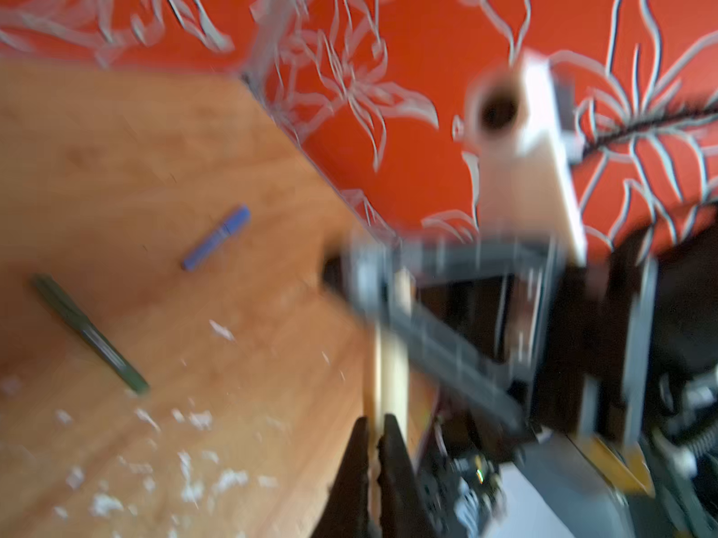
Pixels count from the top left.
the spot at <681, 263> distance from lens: 14 centimeters.
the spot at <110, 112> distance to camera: 43 centimeters.
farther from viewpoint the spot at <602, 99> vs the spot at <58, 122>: The spot at <602, 99>.
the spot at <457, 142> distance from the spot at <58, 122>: 60 centimeters.
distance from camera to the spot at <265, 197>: 53 centimeters.
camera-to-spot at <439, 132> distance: 59 centimeters.
